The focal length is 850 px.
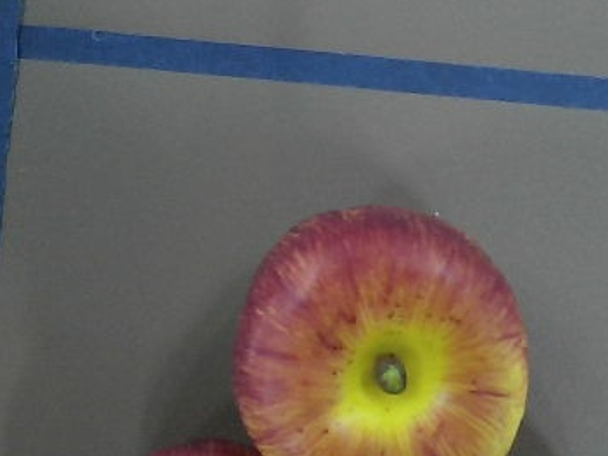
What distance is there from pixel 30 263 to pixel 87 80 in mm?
54

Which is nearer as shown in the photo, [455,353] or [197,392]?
[455,353]

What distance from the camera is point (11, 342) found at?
0.837ft

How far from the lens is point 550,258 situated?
24.1 cm

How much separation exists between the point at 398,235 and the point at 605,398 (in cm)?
9.6

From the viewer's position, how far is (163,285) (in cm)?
25.1

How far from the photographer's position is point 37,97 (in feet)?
0.829

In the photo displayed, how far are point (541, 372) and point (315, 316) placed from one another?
0.089 metres

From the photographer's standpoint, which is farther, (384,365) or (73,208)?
(73,208)

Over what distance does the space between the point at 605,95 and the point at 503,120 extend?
0.103 ft

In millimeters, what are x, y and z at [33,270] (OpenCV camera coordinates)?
(-75, 11, 254)

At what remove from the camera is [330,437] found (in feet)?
0.617

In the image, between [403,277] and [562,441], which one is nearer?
[403,277]

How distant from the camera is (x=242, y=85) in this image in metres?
0.248

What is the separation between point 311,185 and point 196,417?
0.073 meters

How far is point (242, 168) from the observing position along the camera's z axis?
0.248 metres

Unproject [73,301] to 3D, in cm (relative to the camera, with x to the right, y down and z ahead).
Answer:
(-6.4, 2.0, 25.3)

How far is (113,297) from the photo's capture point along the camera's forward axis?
0.252 m

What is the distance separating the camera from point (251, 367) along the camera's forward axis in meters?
0.193

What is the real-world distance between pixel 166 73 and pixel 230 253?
55mm

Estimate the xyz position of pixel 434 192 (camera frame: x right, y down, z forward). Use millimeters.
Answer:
(38, -10, 244)
